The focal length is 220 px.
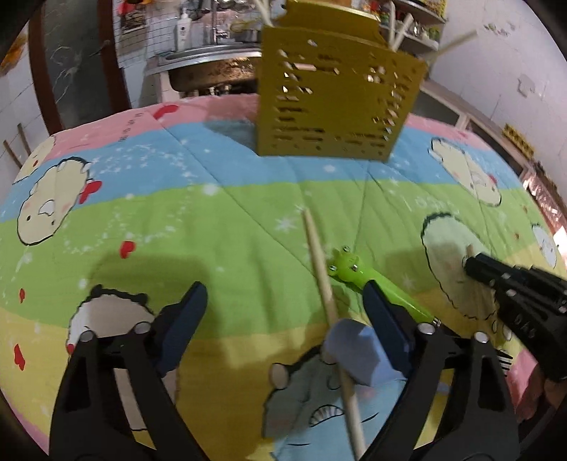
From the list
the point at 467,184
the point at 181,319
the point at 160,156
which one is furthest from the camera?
the point at 467,184

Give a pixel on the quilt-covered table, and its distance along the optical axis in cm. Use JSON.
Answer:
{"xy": [177, 230], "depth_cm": 14.6}

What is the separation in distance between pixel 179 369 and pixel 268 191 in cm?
14.5

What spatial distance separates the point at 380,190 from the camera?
0.194m

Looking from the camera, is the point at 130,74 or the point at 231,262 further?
the point at 130,74

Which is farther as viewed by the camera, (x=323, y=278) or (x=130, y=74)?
(x=130, y=74)

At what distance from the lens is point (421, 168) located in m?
0.228

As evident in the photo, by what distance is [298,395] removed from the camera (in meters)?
0.093

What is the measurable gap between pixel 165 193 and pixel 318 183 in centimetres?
13.3

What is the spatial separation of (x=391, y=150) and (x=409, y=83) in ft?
0.283

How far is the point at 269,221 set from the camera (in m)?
0.160

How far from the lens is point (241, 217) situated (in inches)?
6.23

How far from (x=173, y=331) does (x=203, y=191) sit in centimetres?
12.3

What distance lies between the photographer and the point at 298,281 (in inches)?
5.27

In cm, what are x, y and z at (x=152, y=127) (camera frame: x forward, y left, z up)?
(22.7, 17.1, 12.8)

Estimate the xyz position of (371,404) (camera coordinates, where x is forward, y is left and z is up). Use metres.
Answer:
(0.088, -0.051, -0.104)

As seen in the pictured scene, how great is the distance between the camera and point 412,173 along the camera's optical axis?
0.220 metres

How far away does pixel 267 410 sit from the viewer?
0.086 meters
